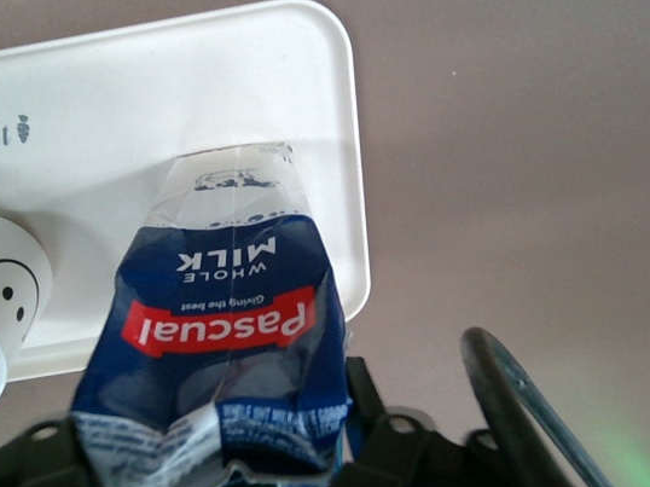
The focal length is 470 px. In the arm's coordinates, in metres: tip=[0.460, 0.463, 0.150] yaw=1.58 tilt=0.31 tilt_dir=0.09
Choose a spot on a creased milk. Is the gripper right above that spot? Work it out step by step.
Creased milk: at (221, 323)
Spot straight below the gripper: (240, 200)
Error right in the image ≈ -0.002 m
Error up in the image ≈ 0.037 m, after correcting for the viewing angle (in raw pixels, the point is below the landing spot)
Image right, in the arm's axes = (cos(yaw), sin(yaw)) = (cos(1.58), sin(1.58)) = (-0.009, 1.000)
Image up, in the arm's axes = (-sin(yaw), cos(yaw)) = (-1.000, -0.009)
Move = error right * image right + error up * image up = -0.002 * (-0.009, 1.000) + 0.037 * (-1.000, -0.009) = (-0.037, -0.002) m
New position = tip + move = (0.460, 0.463) + (-0.037, -0.002) = (0.423, 0.461) m
Distance to move = sqrt((-0.037)^2 + (-0.002)^2) = 0.037 m
Lined up (within 0.02 m)? 0.037 >= 0.02, so no
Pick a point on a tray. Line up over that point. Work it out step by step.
Tray: at (119, 93)
Spot straight below the gripper: (240, 200)
Error right in the image ≈ -0.067 m
Error up in the image ≈ 0.070 m
Image right, in the arm's axes = (cos(yaw), sin(yaw)) = (cos(1.58), sin(1.58)) = (-0.009, 1.000)
Image up, in the arm's axes = (-sin(yaw), cos(yaw)) = (-1.000, -0.009)
Move = error right * image right + error up * image up = -0.067 * (-0.009, 1.000) + 0.070 * (-1.000, -0.009) = (-0.069, -0.068) m
New position = tip + move = (0.460, 0.463) + (-0.069, -0.068) = (0.391, 0.395) m
Distance to move = sqrt((-0.069)^2 + (-0.068)^2) = 0.097 m
Lined up before the move (within 0.02 m)? 0.097 >= 0.02, so no
